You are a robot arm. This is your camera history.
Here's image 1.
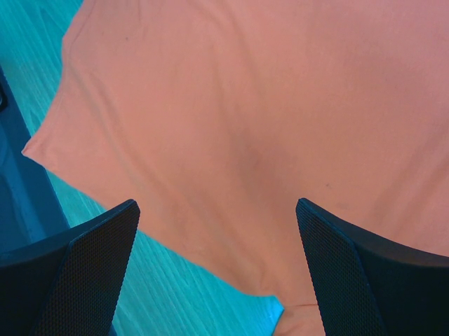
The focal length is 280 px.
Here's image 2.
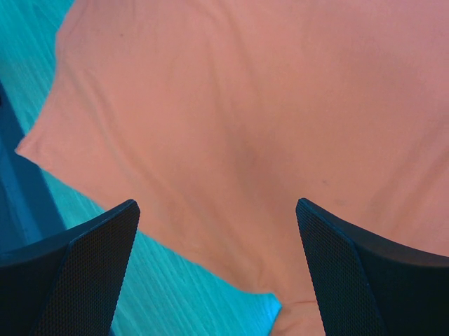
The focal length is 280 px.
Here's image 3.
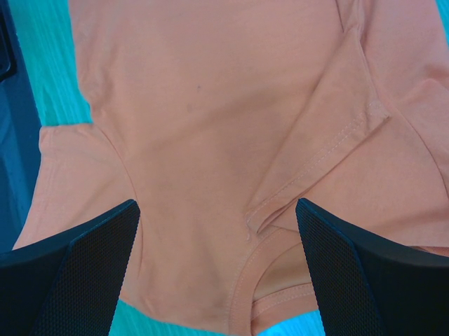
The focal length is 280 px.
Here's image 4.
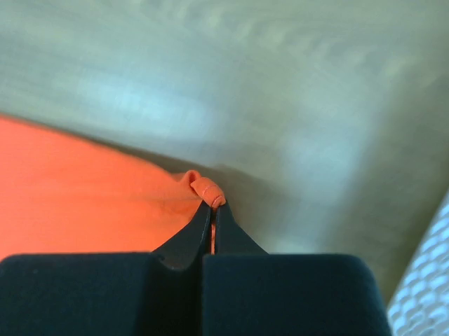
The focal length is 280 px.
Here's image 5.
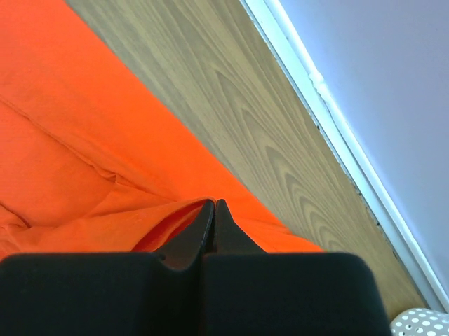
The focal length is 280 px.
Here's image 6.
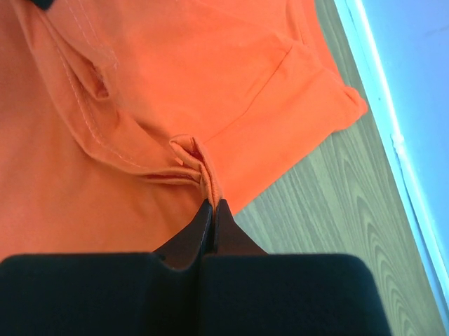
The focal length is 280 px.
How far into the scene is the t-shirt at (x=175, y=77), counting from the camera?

22.7 centimetres

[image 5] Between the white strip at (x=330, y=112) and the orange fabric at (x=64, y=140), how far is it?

28.1 centimetres

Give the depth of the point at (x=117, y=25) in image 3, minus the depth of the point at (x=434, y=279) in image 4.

13.2 centimetres

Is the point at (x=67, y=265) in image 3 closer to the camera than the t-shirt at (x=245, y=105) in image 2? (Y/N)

Y

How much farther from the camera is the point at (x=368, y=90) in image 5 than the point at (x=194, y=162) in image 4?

9.8 centimetres

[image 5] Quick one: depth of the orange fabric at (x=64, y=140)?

21.9 centimetres

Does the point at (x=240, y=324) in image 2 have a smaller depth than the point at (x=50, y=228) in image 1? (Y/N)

Y

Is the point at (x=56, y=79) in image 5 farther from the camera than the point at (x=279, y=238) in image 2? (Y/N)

N

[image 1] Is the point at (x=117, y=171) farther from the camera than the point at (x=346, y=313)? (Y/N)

Y

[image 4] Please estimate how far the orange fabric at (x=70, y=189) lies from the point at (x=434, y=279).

24.0 centimetres

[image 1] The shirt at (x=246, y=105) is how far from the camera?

29.5 centimetres

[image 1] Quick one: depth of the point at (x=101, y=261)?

10.7 centimetres

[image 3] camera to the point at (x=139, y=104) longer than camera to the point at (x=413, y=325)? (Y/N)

Y

